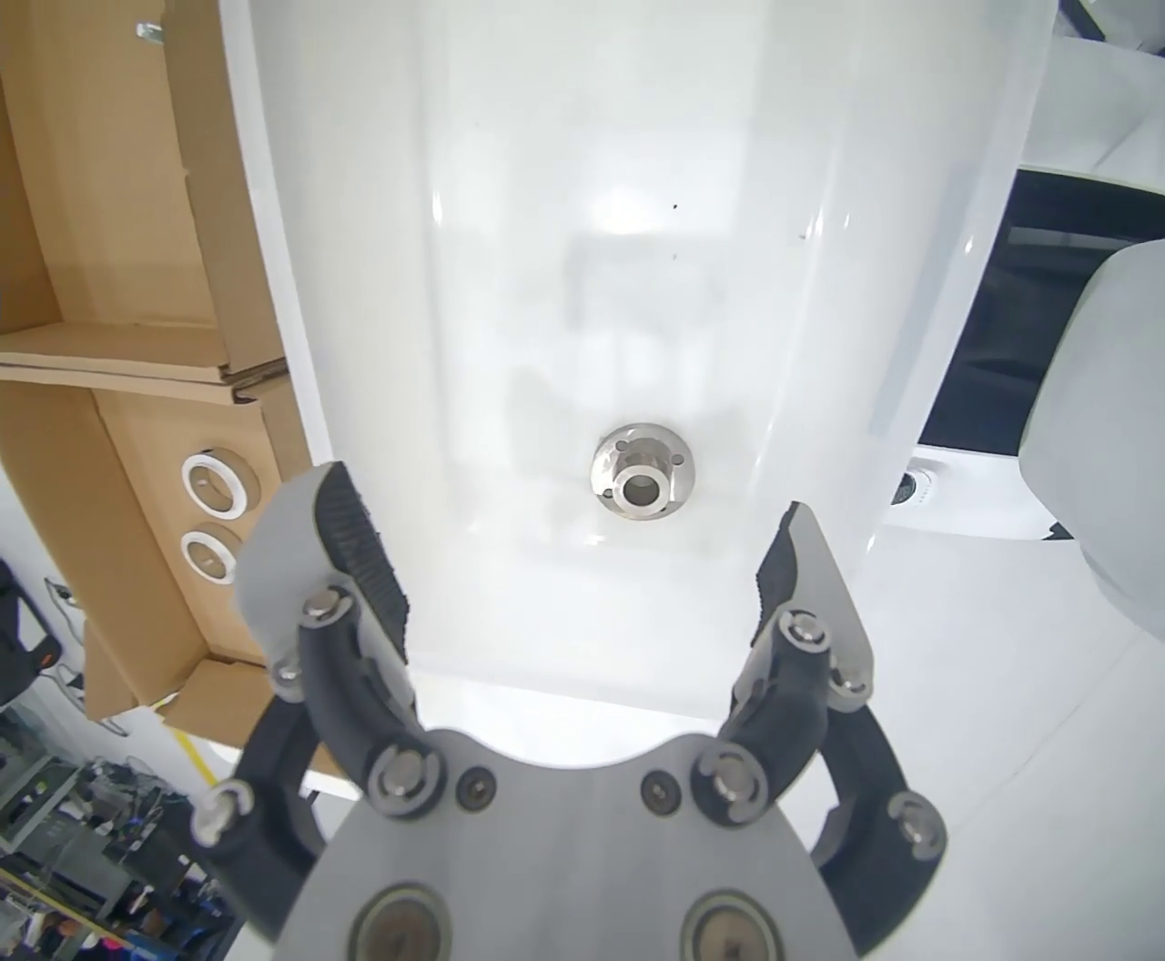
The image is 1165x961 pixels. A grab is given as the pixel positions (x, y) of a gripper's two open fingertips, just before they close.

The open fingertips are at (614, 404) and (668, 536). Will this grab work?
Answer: No

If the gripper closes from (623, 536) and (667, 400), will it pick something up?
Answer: Yes

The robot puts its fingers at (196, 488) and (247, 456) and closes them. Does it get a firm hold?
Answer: Yes

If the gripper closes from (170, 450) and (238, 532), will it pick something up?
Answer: No

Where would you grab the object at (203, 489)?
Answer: [[190, 437], [260, 521]]

